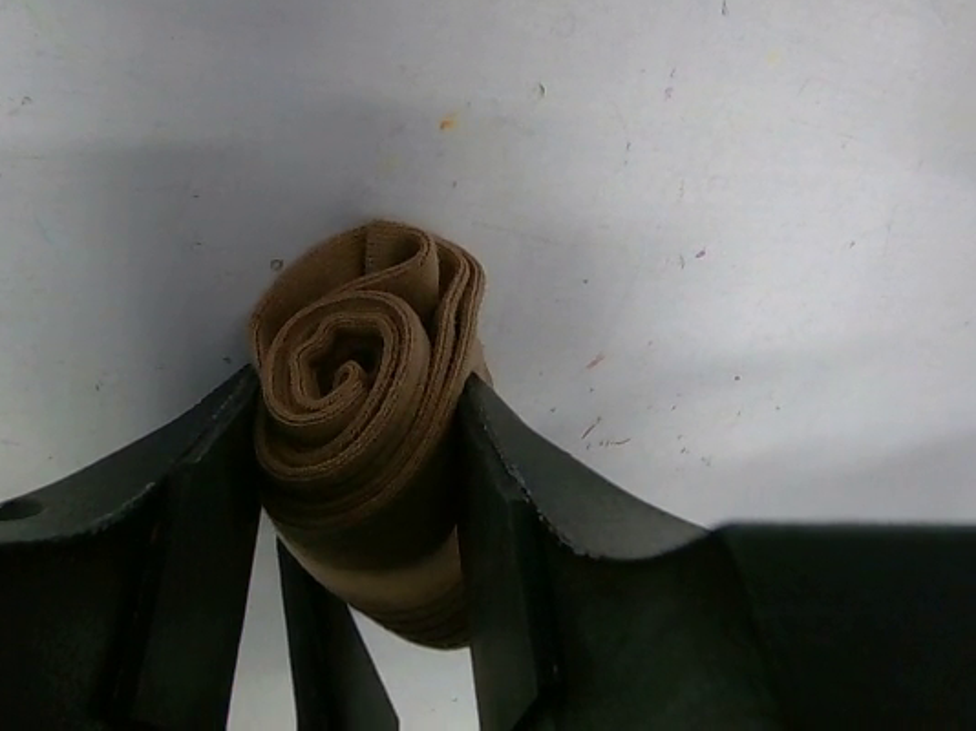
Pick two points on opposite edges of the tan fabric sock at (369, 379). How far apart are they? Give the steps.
True span ≈ 8.1 cm
Edge pixels: (364, 226), (378, 620)
Span in pixels = √((378 − 364)² + (620 − 226)²) = 394 px
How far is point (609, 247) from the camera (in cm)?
18.1
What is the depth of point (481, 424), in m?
0.108
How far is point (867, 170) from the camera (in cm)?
21.4
